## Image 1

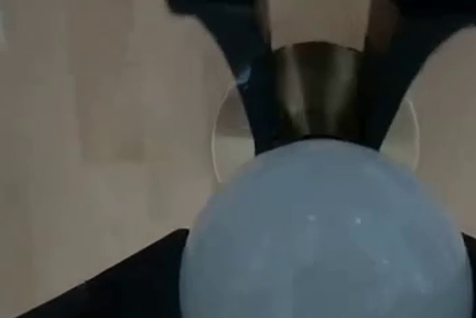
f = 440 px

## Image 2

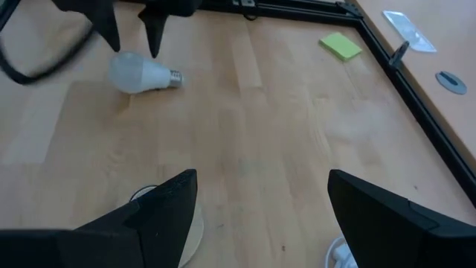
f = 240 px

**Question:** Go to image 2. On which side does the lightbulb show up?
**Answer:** left

